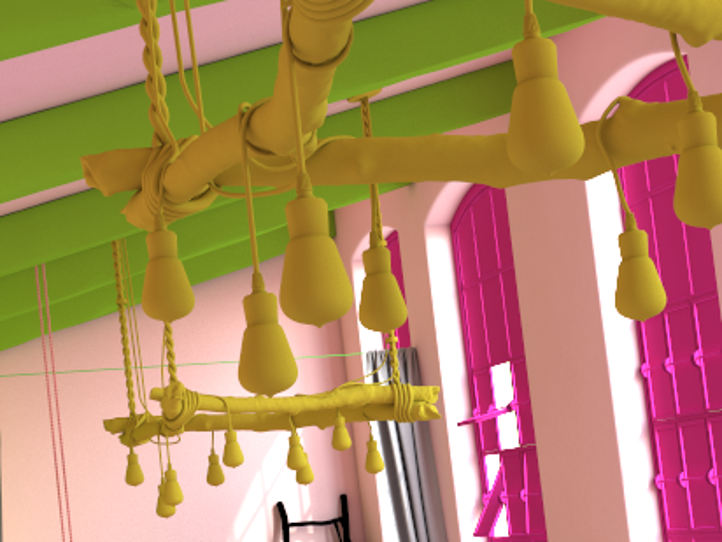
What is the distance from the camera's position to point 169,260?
3.04 meters

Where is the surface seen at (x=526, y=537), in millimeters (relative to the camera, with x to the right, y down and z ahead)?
(1068, 1722, 9920)

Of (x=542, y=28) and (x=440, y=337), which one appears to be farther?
(x=440, y=337)

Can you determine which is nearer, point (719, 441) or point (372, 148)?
point (372, 148)

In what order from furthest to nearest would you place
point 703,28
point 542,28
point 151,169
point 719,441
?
point 719,441, point 542,28, point 151,169, point 703,28

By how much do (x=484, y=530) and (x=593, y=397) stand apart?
226 centimetres

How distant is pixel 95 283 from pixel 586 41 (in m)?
3.70

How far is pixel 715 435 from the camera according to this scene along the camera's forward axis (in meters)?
7.54

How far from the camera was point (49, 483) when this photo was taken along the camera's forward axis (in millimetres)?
12000

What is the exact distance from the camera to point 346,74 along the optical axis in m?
6.51

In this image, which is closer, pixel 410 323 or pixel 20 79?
pixel 20 79

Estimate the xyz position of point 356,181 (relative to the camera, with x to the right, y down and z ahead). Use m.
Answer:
(-0.01, -0.18, 3.20)

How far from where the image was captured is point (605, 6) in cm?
221

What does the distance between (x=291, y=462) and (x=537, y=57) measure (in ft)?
19.3

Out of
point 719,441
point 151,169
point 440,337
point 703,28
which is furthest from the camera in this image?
point 440,337

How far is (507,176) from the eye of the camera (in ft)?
10.4

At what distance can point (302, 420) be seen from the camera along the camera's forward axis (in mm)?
8425

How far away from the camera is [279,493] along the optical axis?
1249cm

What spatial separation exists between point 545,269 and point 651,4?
21.9 feet

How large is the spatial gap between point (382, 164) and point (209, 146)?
449 millimetres

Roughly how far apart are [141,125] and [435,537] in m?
5.30

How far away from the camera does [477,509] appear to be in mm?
10571

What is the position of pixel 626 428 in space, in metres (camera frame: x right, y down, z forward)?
(1.41, 0.84, 8.15)
